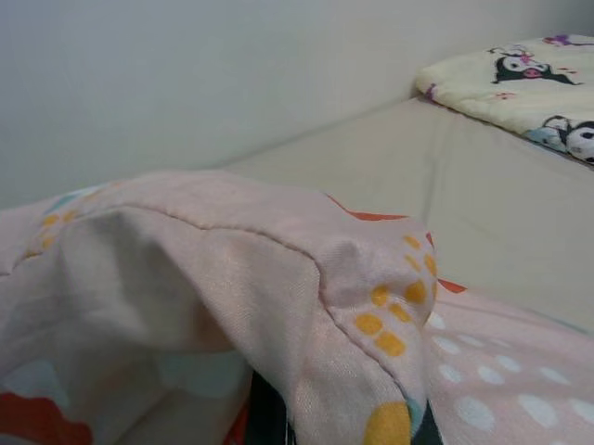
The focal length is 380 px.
How far from the camera would you say the cloth seen at (x=278, y=306) is, in cm? Digits only.
6.4

Which is further off, point (x=434, y=353) or point (x=290, y=279)?
point (x=434, y=353)

Which of these two is further from the camera: point (x=385, y=205), point (x=254, y=220)?
point (x=385, y=205)

Checking: how far is point (x=125, y=205) from my camera right now, in cm? Digits only.
8.7

